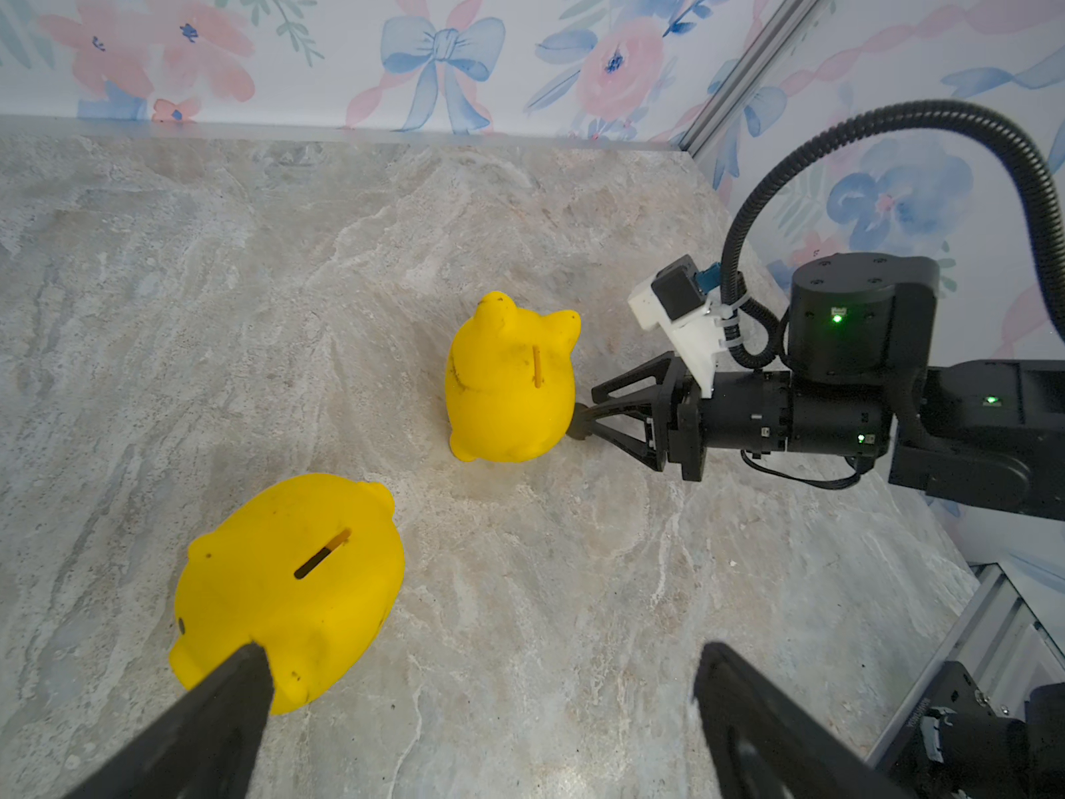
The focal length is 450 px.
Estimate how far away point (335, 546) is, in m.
0.22
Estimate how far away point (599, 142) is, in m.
0.66
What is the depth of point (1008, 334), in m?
0.53
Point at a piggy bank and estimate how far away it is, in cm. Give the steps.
Pixel: (511, 381)
Endpoints: (445, 373), (573, 383)
Span in pixels = √((573 - 445)² + (383 - 373)²) = 128 px
True span ≈ 9.3 cm
Distance = focal length × true span / span in pixels = 450 × 9.3 / 128 = 32.7 cm
